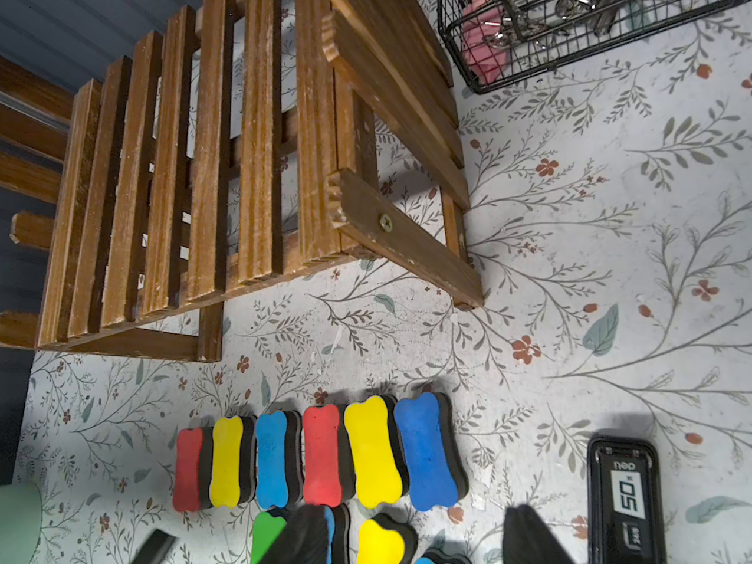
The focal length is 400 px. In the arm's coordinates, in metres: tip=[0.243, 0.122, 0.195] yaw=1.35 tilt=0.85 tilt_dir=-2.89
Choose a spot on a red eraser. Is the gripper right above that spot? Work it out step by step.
Red eraser: pixel (327, 488)
Spot straight below the gripper: (555, 457)
Error right in the image ≈ -0.168 m
Error up in the image ≈ -0.026 m
Image right, in the arm's axes = (cos(yaw), sin(yaw)) = (cos(1.35), sin(1.35)) = (0.219, 0.976)
Image up, in the arm's axes = (-sin(yaw), cos(yaw)) = (-0.976, 0.219)
Move = error right · image right + error up · image up = -0.168 · (0.219, 0.976) + (-0.026) · (-0.976, 0.219) = (-0.011, -0.170) m
Target = tip + move = (0.243, 0.122) + (-0.011, -0.170) = (0.232, -0.048) m
Length of the move = √((-0.011)² + (-0.170)²) = 0.170 m
Lined up (within 0.02 m)? 0.170 ≥ 0.02, so no
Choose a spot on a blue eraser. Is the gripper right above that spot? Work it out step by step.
Blue eraser: pixel (422, 415)
Spot straight below the gripper: (555, 457)
Error right in the image ≈ -0.086 m
Error up in the image ≈ 0.025 m
Image right, in the arm's axes = (cos(yaw), sin(yaw)) = (cos(1.35), sin(1.35)) = (0.219, 0.976)
Image up, in the arm's axes = (-sin(yaw), cos(yaw)) = (-0.976, 0.219)
Move = error right · image right + error up · image up = -0.086 · (0.219, 0.976) + 0.025 · (-0.976, 0.219) = (-0.043, -0.078) m
Target = tip + move = (0.243, 0.122) + (-0.043, -0.078) = (0.200, 0.044) m
Length of the move = √((-0.043)² + (-0.078)²) = 0.089 m
Lined up (within 0.02 m)? 0.089 ≥ 0.02, so no
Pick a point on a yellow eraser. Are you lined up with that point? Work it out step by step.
Yellow eraser: pixel (371, 432)
Spot straight below the gripper: (555, 457)
Error right in the image ≈ -0.129 m
Error up in the image ≈ 0.013 m
Image right, in the arm's axes = (cos(yaw), sin(yaw)) = (cos(1.35), sin(1.35)) = (0.219, 0.976)
Image up, in the arm's axes = (-sin(yaw), cos(yaw)) = (-0.976, 0.219)
Move = error right · image right + error up · image up = -0.129 · (0.219, 0.976) + 0.013 · (-0.976, 0.219) = (-0.041, -0.123) m
Target = tip + move = (0.243, 0.122) + (-0.041, -0.123) = (0.202, -0.001) m
Length of the move = √((-0.041)² + (-0.123)²) = 0.130 m
Lined up (within 0.02 m)? 0.130 ≥ 0.02, so no
